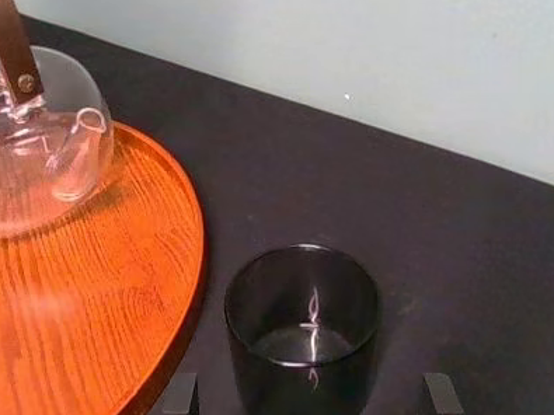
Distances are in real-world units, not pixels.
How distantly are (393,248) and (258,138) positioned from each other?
14.8cm

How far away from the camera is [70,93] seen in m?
0.330

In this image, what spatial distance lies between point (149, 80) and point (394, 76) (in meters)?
0.224

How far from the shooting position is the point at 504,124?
37.0cm

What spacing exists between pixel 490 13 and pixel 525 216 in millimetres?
127

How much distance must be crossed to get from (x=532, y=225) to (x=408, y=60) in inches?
5.54

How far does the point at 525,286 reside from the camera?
0.974 ft

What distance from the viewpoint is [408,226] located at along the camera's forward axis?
33.8 centimetres

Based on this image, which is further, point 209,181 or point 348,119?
point 348,119

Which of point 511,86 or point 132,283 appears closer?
point 132,283

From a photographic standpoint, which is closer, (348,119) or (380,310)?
(380,310)

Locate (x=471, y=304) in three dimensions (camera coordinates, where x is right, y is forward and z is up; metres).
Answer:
(0.104, 0.290, -0.052)

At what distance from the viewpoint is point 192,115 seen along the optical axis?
1.478 ft

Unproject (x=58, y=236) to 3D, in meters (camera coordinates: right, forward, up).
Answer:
(-0.134, 0.341, -0.018)

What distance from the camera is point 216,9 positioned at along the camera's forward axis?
18.38 inches

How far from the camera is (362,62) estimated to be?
411mm

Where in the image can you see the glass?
(303,335)

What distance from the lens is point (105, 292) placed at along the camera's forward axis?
30.4 cm
